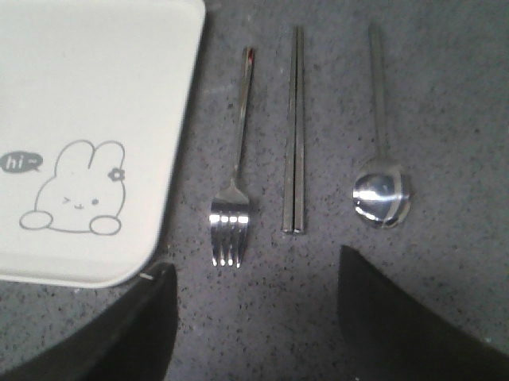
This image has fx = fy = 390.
Q1. Along the gripper's pointing direction, how far is the fingertip plane from the fork? Roughly is fine.
A1. I'd say 131 millimetres.

Q2. Say whether the arm needs to shift left or right to align with the fork.
A2. The fork? left.

